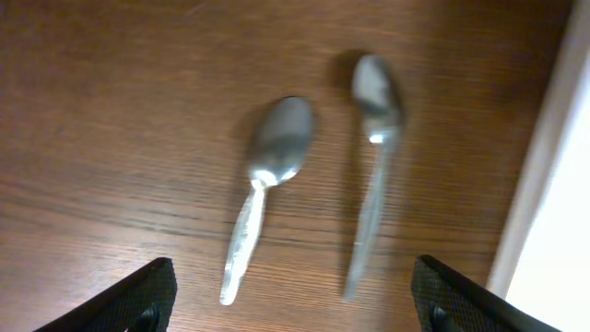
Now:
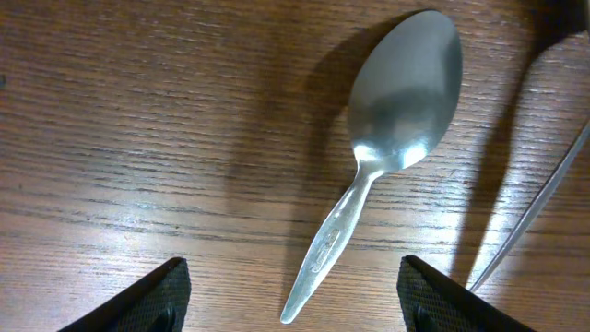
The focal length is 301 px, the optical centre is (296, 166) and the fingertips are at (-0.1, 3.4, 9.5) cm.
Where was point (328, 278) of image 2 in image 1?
[252, 267]
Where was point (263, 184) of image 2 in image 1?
[206, 196]
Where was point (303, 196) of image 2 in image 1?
[231, 205]
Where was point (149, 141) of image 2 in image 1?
[138, 166]
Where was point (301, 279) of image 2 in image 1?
[230, 267]
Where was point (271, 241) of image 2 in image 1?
[212, 236]
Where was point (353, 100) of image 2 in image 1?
[256, 143]
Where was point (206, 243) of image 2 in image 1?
[169, 237]
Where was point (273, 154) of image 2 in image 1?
[211, 176]
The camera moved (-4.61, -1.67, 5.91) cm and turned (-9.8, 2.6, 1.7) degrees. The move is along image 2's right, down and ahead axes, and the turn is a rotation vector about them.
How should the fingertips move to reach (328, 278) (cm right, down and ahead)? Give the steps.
In image 1: (252, 267)
Lens distortion: small
Without the rotation = (252, 267) rotated by (9.8, -2.6, -1.7) degrees = (242, 214)
Disparity in x = 242 − 328 = -86 px
Pixels from centre = 242 − 296 = -54 px
Depth = (focal length × move right − pixels from centre × move ahead) ÷ disparity = (301 × (-4.61) − (-54) × 5.91) ÷ (-86) = (-1387.61 − (-319.14)) ÷ (-86) = -1068.47 ÷ (-86) = 12.4 cm
Right of the camera = (x − centre x) × depth ÷ focal length = (328 − 296) × 12.4 ÷ 301 = 1.3 cm
Down from the camera = (y − centre y) × depth ÷ focal length = (278 − 166) × 12.4 ÷ 301 = 4.6 cm
Offset = (right, down, depth) − fingertips = (1.3, 4.6, 12.4) − (-0.1, 3.4, 9.5) = (1.4, 1.2, 2.9) cm
Between the fingers? no
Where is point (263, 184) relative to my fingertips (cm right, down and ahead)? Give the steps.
In image 1: (206, 196)
Lens distortion: small
Without the rotation = (206, 196) rotated by (9.8, -2.6, -1.7) degrees = (191, 147)
Disparity in x = 191 − 263 = -72 px
Pixels from centre = 191 − 296 = -105 px
Depth = (focal length × move right − pixels from centre × move ahead) ÷ disparity = (301 × (-4.61) − (-105) × 5.91) ÷ (-72) = (-1387.61 − (-620.55)) ÷ (-72) = -767.06 ÷ (-72) = 10.7 cm
Right of the camera = (x − centre x) × depth ÷ focal length = (263 − 296) × 10.7 ÷ 301 = -1.2 cm
Down from the camera = (y − centre y) × depth ÷ focal length = (184 − 166) × 10.7 ÷ 301 = 0.6 cm
Offset = (right, down, depth) − fingertips = (-1.2, 0.6, 10.7) − (-0.1, 3.4, 9.5) = (-1.1, -2.8, 1.2) cm
Between the fingers? no
